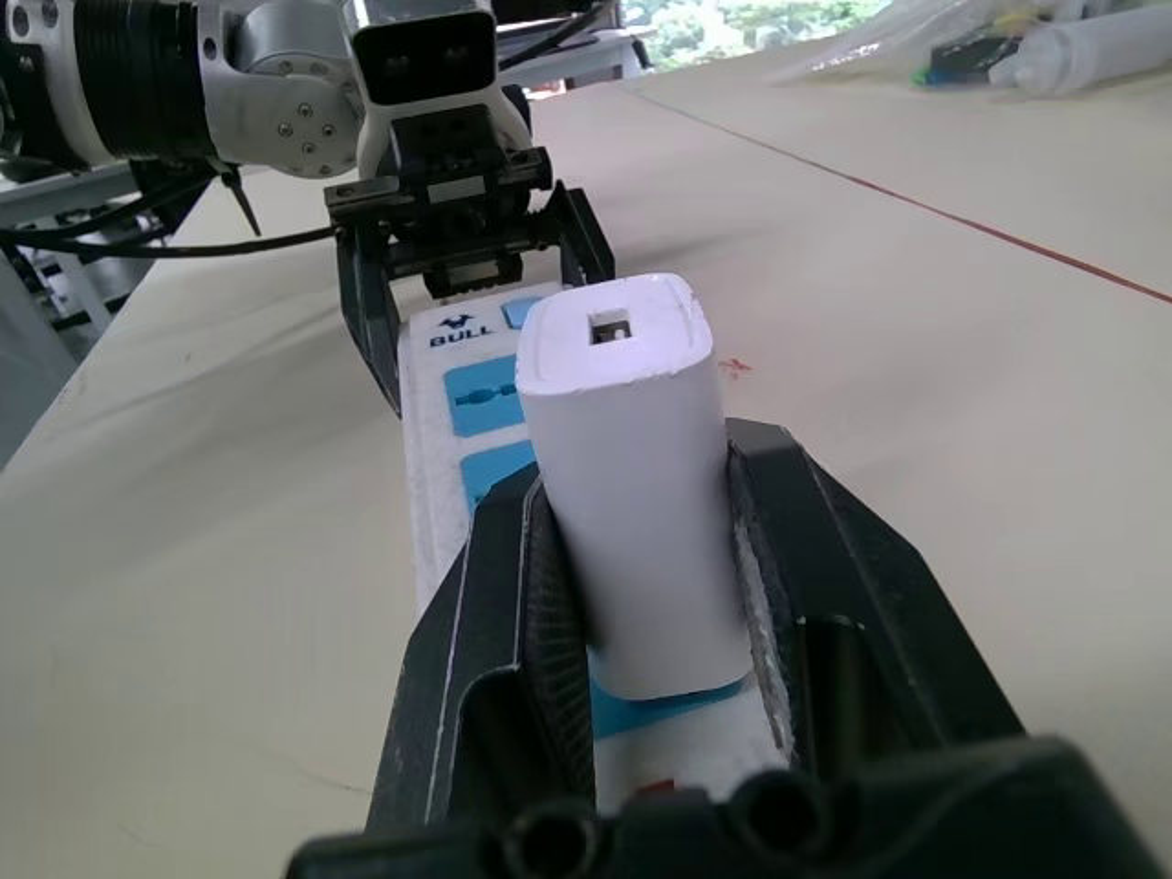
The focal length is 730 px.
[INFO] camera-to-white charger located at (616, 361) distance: 3 in.
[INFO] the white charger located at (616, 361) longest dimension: 2 in.
